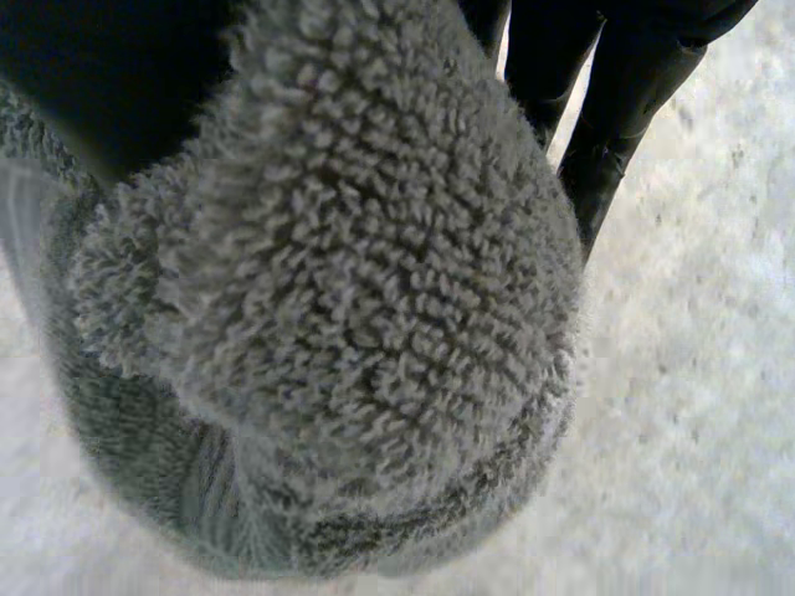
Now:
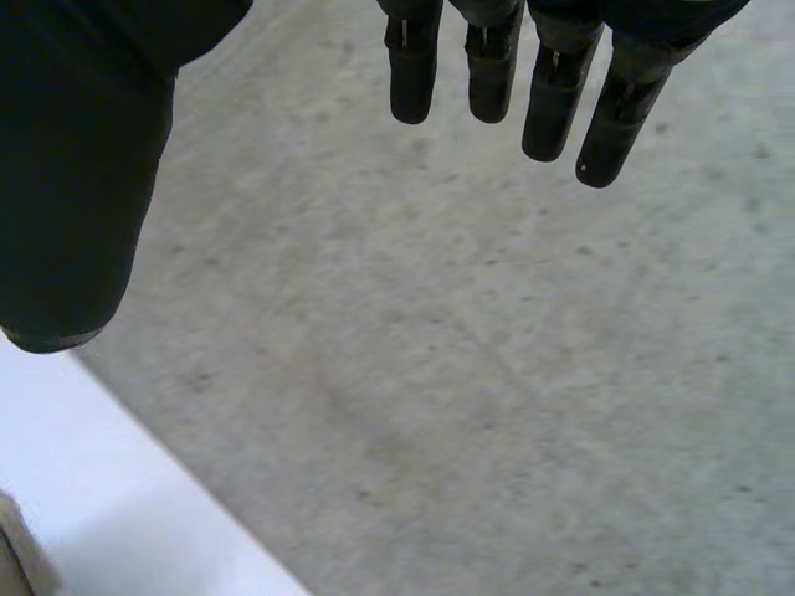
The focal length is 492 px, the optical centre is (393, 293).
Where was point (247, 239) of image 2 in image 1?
out of view
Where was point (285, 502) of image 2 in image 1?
out of view
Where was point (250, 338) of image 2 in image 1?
out of view
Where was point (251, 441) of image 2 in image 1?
out of view
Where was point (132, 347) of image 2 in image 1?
out of view
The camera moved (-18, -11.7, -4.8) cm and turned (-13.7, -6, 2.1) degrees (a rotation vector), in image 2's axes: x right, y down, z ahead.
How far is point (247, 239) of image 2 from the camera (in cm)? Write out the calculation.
Same point in image 1: out of view, so can't triangulate
Depth by eye ≈ 50.3 cm
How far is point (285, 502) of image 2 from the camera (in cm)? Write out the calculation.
Same point in image 1: out of view, so can't triangulate
Depth by eye ≈ 49.5 cm
